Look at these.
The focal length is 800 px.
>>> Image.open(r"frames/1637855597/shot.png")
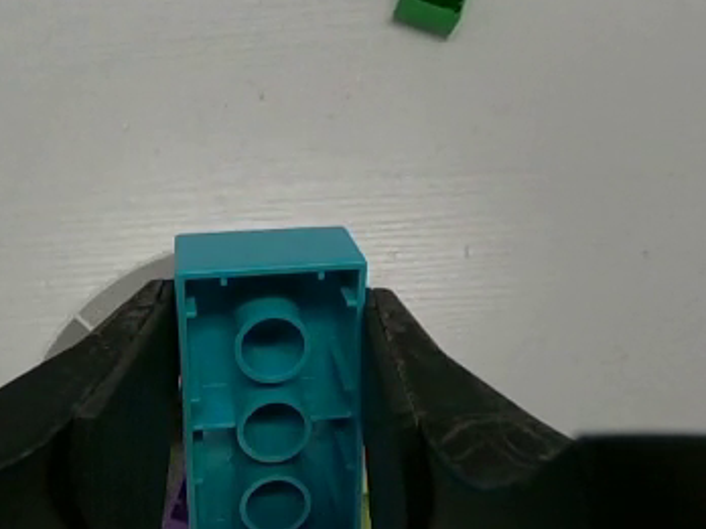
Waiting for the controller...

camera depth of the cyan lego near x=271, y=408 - 14.6 cm
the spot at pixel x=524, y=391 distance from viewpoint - 38.1 cm
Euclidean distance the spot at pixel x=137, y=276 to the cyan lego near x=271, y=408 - 14.2 cm
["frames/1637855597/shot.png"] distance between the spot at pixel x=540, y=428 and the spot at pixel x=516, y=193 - 32.5 cm
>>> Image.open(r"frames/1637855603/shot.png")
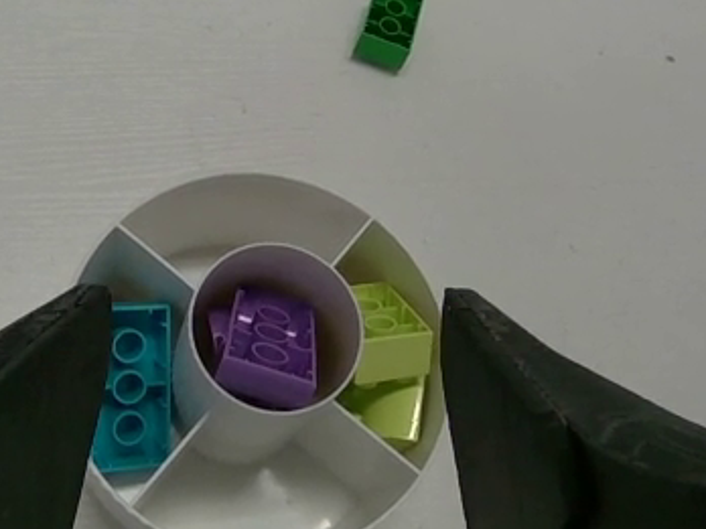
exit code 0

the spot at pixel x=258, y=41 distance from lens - 47.0 cm
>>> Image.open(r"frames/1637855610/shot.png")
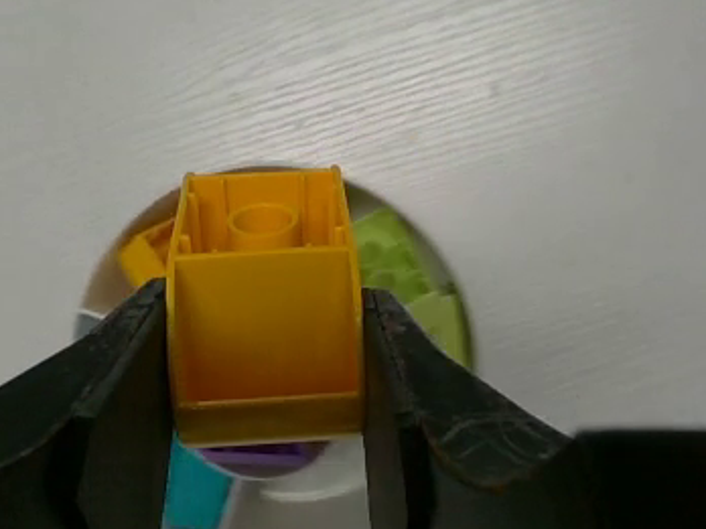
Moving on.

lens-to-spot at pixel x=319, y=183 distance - 15.9 cm
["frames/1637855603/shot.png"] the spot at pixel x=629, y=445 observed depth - 7.9 cm
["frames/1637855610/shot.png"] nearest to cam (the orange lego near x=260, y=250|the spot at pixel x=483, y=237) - the orange lego near x=260, y=250
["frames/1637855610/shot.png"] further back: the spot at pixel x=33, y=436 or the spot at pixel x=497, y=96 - the spot at pixel x=497, y=96
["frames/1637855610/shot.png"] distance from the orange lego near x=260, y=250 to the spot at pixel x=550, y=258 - 24.6 cm
